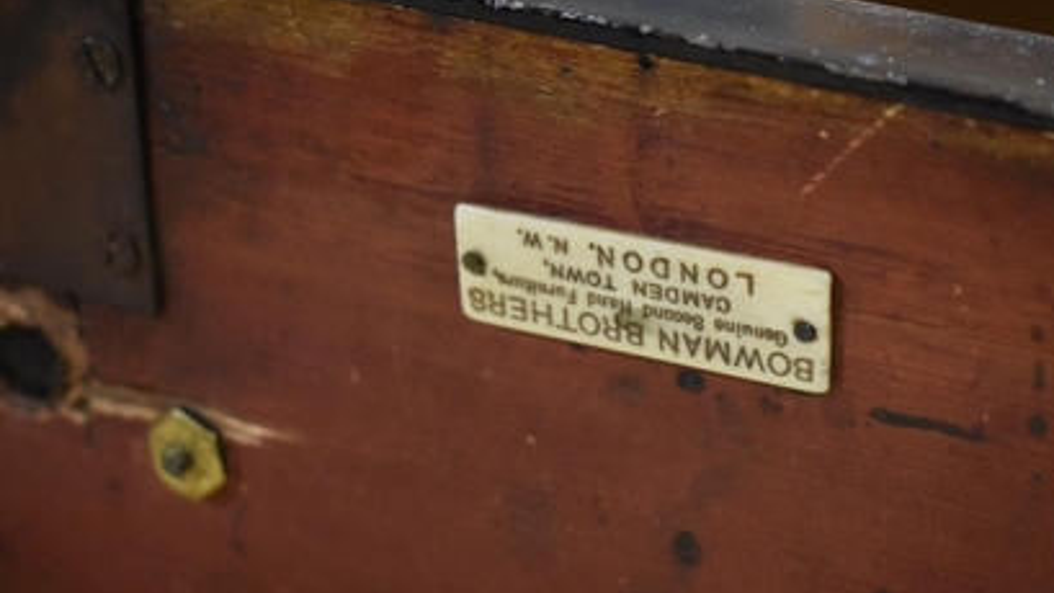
**The ivory maker's label is how far from the camera?**
Maybe 36.7 centimetres.

**Length of the straight line joining the surface at (728,460) and the ivory maker's label at (648,297)?**
That's roughly 2.6 centimetres.

**How much distance separates the camera from the surface at (795,382)?**
I'd say 36.7 centimetres.

**If I'm looking through this camera, how far away is the surface at (959,45)?**
34.7 centimetres.

**How far are the surface at (944,148) and the surface at (795,382) from each other?**
I get 4.1 centimetres.

